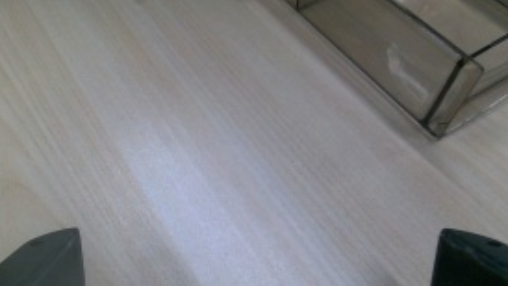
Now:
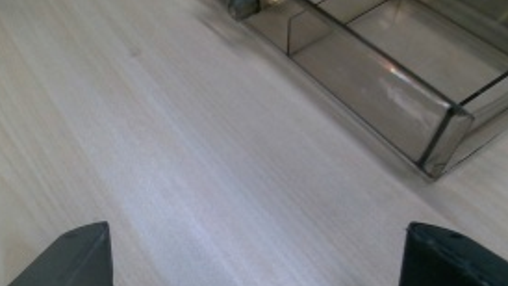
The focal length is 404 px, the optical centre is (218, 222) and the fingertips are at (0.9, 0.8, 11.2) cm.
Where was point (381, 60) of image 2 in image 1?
[390, 8]
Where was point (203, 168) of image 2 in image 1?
[204, 116]
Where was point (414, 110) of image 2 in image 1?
[421, 65]
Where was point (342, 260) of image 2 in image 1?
[339, 212]
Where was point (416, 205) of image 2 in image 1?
[417, 162]
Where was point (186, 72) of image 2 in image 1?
[192, 22]
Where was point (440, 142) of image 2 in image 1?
[446, 98]
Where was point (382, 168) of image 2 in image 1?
[386, 124]
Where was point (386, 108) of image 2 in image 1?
[393, 63]
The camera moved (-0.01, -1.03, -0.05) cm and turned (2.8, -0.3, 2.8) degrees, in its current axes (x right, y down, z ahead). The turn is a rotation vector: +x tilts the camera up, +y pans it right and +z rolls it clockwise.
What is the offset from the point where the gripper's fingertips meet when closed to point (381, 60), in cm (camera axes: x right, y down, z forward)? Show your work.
Match in image 1: (390, 8)
Lens distortion: small
Without the rotation = (390, 8) rotated by (-2.8, 0.3, -2.8) degrees = (378, 24)
Parallax in y = 24 - 60 = -36 px
Pixels from centre = 24 - 222 = -198 px
Depth = (focal length * move down - pixels from centre * move ahead) / parallax = (404 * (-1.03) - (-198) * (-0.05)) / (-36) = (-416.12 - 9.9) / (-36) = -426.02 / (-36) = 11.8 cm
Right of the camera = (x - centre x) * depth / focal length = (381 - 218) * 11.8 / 404 = 4.8 cm
Down from the camera = (y - centre y) * depth / focal length = (60 - 222) * 11.8 / 404 = -4.7 cm
Offset = (right, down, depth) - fingertips = (4.8, -4.7, 11.8) - (0.9, 0.8, 11.2) = (3.9, -5.5, 0.6) cm
Between the fingers? no
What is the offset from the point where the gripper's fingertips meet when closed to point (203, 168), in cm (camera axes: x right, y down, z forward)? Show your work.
Match in image 1: (204, 116)
Lens distortion: small
Without the rotation = (204, 116) rotated by (-2.8, 0.3, -2.8) degrees = (202, 138)
Parallax in y = 138 - 168 = -30 px
Pixels from centre = 138 - 222 = -84 px
Depth = (focal length * move down - pixels from centre * move ahead) / parallax = (404 * (-1.03) - (-84) * (-0.05)) / (-30) = (-416.12 - 4.2) / (-30) = -420.32 / (-30) = 14.0 cm
Right of the camera = (x - centre x) * depth / focal length = (203 - 218) * 14.0 / 404 = -0.5 cm
Down from the camera = (y - centre y) * depth / focal length = (168 - 222) * 14.0 / 404 = -1.9 cm
Offset = (right, down, depth) - fingertips = (-0.5, -1.9, 14.0) - (0.9, 0.8, 11.2) = (-1.4, -2.7, 2.8) cm
Between the fingers? no
